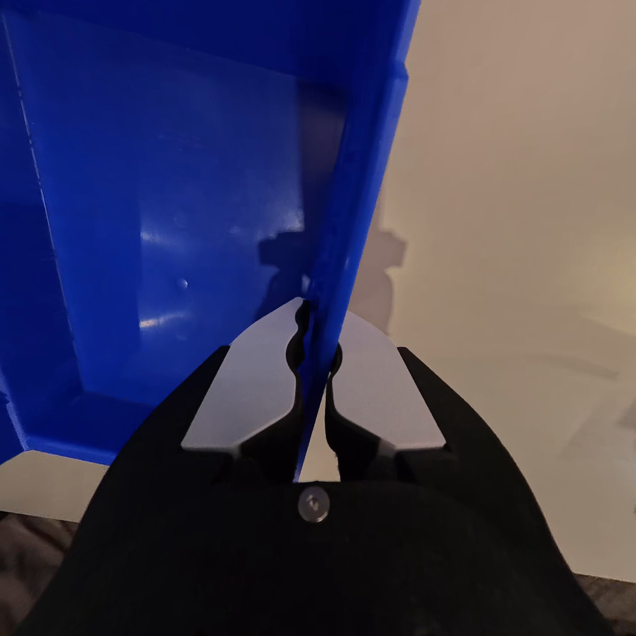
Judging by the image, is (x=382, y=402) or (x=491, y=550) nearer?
(x=491, y=550)

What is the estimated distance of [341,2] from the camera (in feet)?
0.305

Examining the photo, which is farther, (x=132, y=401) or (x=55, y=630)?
(x=132, y=401)

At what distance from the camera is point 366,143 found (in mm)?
78

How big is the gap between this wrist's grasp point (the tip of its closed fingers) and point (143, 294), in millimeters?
143

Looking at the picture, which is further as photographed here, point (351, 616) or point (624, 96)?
point (624, 96)

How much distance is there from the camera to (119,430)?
0.229 metres

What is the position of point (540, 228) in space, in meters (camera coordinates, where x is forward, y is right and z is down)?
(0.165, 0.138, -0.055)

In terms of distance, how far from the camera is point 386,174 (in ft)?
0.520

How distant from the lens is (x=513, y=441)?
23.8 centimetres

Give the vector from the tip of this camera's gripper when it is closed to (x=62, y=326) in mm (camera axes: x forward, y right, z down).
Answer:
(62, -197, 13)

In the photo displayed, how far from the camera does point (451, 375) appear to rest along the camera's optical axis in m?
0.214

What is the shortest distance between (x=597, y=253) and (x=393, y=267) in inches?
4.95

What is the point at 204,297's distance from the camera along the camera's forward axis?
0.200 meters

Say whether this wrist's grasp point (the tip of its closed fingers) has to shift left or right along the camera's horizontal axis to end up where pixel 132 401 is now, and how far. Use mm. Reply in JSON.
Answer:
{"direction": "left", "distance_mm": 170}

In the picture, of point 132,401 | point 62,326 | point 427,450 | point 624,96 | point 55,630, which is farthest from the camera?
point 132,401

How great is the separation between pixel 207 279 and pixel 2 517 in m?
0.539

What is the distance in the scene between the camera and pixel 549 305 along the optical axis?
184 millimetres

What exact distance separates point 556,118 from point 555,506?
362mm

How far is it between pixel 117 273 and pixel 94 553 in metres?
0.197

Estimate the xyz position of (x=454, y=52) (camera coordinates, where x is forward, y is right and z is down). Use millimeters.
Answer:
(134, 69, -134)

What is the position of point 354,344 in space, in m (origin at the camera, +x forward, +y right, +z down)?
(0.097, 0.013, 0.010)

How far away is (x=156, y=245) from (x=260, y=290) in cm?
7.7

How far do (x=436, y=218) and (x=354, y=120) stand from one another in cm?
8.5

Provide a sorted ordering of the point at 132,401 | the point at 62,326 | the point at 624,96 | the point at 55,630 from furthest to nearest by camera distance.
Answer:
the point at 132,401 → the point at 62,326 → the point at 624,96 → the point at 55,630

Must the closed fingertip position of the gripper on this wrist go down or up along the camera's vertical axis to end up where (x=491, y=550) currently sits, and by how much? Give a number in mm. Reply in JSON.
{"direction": "down", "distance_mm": 45}

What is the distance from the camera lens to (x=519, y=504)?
0.054 metres
